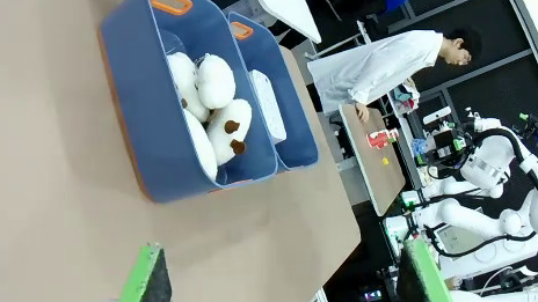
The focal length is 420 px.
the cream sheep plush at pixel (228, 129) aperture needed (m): 0.059
